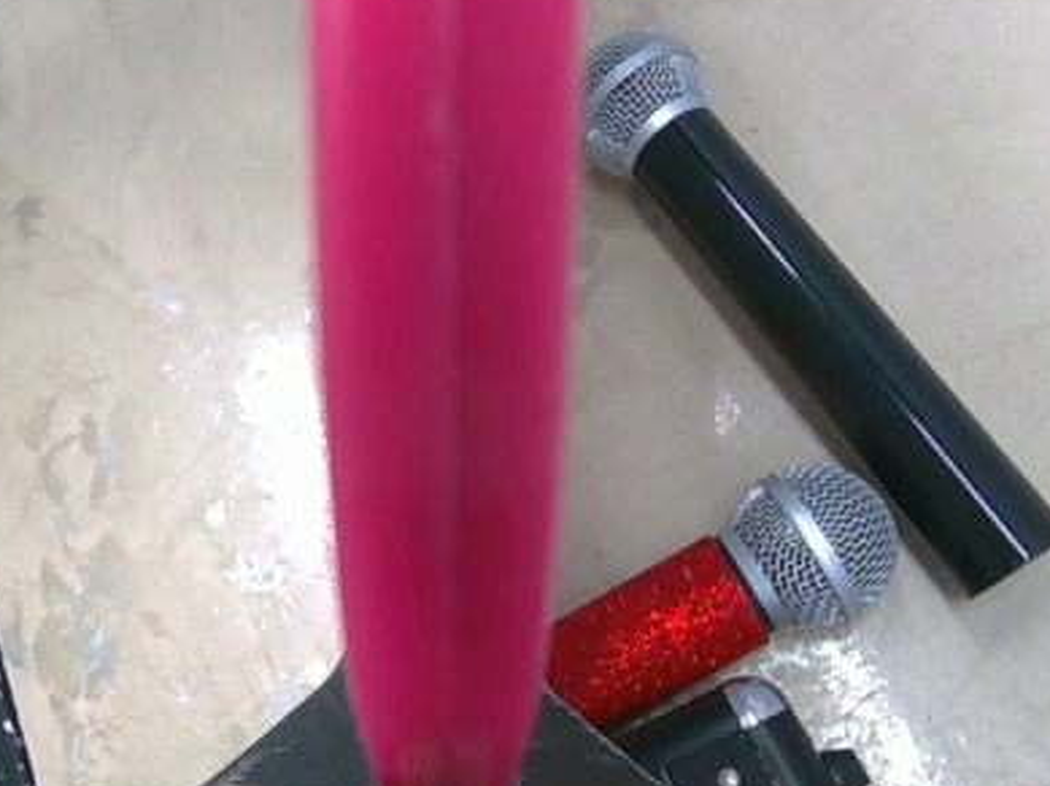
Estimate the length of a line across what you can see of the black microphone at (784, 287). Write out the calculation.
Real size ≈ 22.2 cm
Edges: (597, 50), (1011, 573)
Apparent size = √((1011 - 597)² + (573 - 50)²) = 667 px
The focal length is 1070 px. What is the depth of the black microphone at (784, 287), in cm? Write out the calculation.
Depth = focal length · real size / apparent size = 1070 · 22.2 / 667 = 35.6 cm
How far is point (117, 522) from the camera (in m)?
0.431
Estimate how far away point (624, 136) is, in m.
0.369
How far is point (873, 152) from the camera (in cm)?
38.2
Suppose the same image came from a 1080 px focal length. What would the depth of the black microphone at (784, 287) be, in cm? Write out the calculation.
Depth = focal length · real size / apparent size = 1080 · 22.2 / 667 = 35.9 cm
